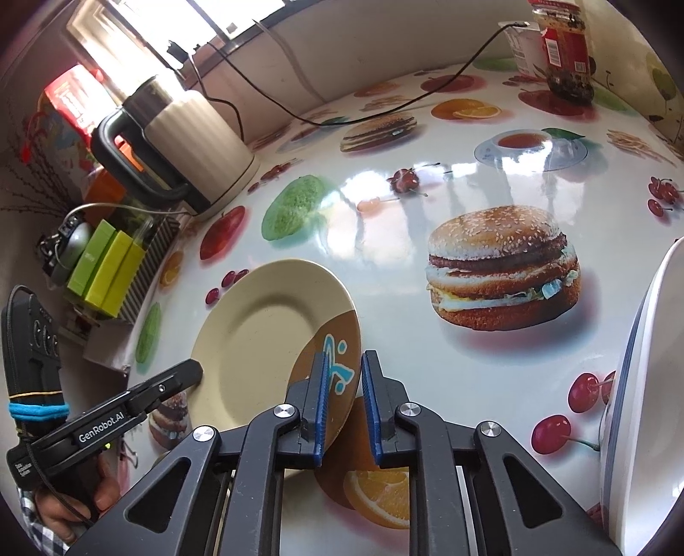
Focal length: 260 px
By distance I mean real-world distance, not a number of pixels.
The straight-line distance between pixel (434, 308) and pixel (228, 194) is 33 centimetres.
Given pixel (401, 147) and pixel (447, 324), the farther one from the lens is pixel (401, 147).
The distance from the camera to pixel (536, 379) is 9 centimetres.
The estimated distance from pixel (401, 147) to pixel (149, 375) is 38 centimetres.
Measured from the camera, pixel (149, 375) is 25 centimetres away.
